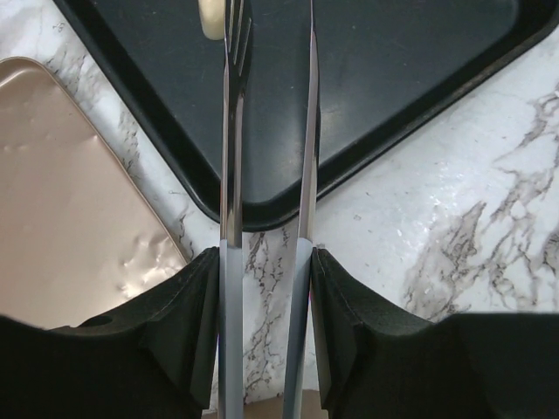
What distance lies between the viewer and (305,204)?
0.454ft

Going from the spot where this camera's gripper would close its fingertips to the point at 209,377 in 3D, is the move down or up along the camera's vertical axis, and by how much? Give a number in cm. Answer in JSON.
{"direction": "down", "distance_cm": 3.9}

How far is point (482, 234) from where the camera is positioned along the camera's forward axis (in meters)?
0.205

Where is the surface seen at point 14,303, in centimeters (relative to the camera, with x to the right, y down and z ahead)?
(-16.8, 5.6, 21.2)

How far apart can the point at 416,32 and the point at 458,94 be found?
5.3 centimetres

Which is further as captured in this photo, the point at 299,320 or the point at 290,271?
the point at 290,271

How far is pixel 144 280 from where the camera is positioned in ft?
0.684

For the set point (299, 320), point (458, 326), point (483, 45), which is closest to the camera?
point (458, 326)

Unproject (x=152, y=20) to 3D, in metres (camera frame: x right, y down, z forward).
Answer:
(-0.081, -0.121, 0.212)

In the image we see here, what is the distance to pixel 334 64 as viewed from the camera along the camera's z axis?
0.207m

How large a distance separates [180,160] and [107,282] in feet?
0.296

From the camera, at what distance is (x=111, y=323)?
7.1cm

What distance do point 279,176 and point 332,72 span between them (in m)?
0.071

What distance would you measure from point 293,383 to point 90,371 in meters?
0.092

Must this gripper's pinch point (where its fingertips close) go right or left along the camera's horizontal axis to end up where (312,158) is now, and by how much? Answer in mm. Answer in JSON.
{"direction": "right", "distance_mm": 20}

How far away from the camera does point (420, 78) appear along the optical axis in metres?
0.204

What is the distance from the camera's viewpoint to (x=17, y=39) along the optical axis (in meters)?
0.217

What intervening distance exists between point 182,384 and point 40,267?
6.92 inches

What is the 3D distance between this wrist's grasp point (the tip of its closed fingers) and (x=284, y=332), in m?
0.080

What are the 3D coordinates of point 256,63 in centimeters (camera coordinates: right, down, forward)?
(-1.6, -9.2, 20.9)

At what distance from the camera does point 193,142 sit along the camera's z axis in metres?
0.209

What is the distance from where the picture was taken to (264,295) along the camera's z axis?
0.687ft

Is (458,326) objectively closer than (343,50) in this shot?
Yes

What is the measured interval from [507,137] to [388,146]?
0.273 feet

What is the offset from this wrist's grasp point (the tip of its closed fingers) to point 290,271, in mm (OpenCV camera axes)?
(12, 16, 60)

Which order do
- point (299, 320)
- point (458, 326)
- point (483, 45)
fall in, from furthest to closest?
point (483, 45) → point (299, 320) → point (458, 326)

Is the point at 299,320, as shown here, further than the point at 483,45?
No
